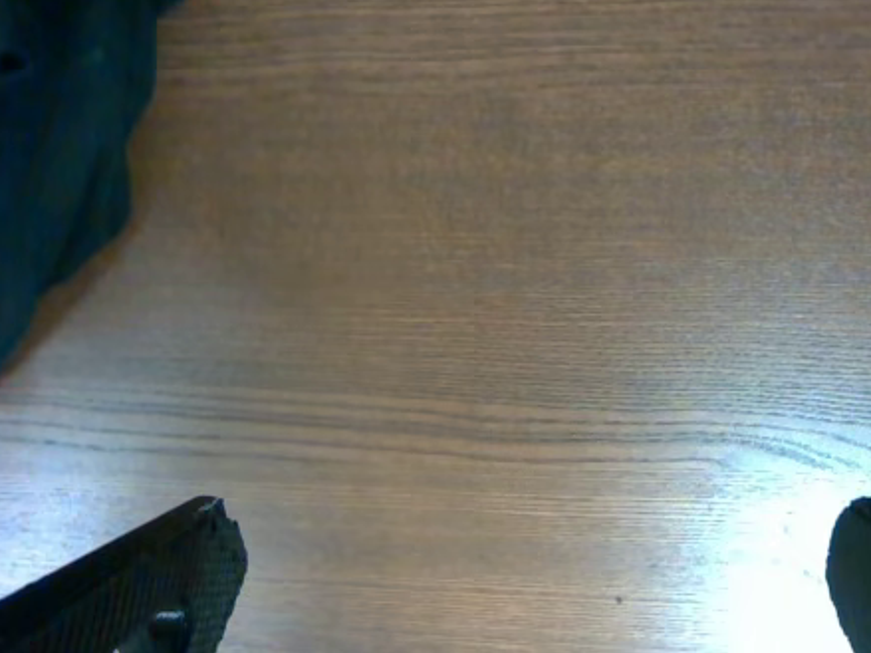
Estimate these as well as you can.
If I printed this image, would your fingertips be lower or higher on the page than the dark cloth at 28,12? The fingertips are lower in the image.
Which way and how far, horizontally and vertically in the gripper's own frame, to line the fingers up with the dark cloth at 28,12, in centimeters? Go 20.3 centimeters left and 6.9 centimeters up.
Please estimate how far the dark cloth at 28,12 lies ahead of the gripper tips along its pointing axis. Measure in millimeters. About 206 millimeters, forward only.
